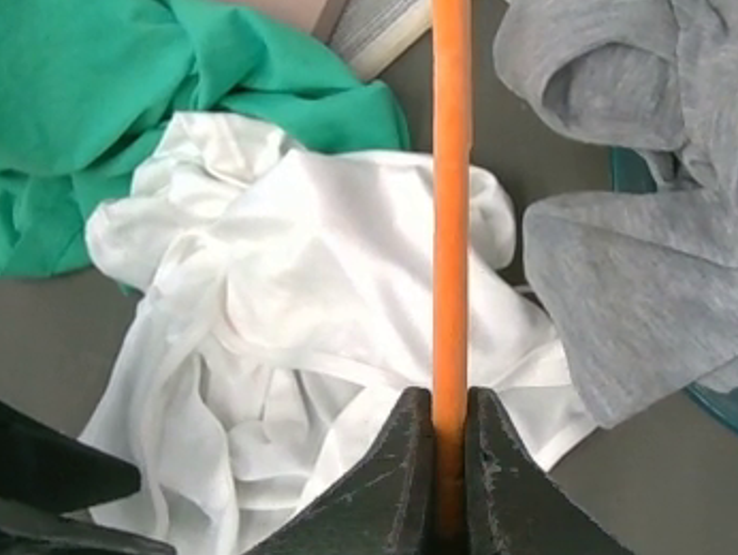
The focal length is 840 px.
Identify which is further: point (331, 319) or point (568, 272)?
point (331, 319)

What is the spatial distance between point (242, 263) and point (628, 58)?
0.582 feet

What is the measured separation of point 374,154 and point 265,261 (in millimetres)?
64

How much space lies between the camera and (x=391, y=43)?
401mm

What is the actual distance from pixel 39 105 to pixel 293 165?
0.114m

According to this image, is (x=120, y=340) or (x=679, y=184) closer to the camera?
(x=679, y=184)

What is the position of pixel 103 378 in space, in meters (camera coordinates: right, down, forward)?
(-0.130, 0.050, 0.432)

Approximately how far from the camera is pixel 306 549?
0.080m

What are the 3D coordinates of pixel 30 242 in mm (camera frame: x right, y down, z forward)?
(-172, -18, 454)

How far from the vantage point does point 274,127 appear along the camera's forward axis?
369 mm

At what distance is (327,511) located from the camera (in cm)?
9.1

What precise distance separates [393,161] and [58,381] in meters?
0.217

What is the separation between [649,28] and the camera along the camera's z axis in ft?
0.814

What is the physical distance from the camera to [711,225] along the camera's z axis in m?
0.238

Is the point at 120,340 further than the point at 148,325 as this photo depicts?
Yes

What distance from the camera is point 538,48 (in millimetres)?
259

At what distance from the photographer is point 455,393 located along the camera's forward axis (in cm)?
12.5
